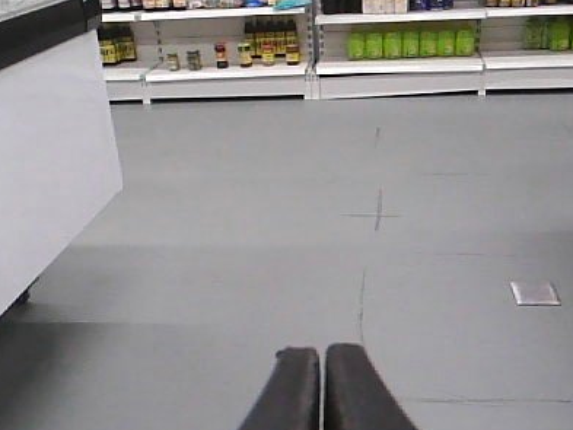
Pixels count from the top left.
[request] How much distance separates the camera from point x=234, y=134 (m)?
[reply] 3.48
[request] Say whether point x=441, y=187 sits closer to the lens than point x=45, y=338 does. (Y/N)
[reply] N
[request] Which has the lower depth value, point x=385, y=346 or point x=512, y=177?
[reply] point x=385, y=346
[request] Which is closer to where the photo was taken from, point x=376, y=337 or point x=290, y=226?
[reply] point x=376, y=337
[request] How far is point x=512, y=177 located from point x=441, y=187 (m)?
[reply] 0.29
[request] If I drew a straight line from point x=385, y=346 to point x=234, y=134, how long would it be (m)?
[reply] 1.91
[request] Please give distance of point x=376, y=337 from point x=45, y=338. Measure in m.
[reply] 0.86
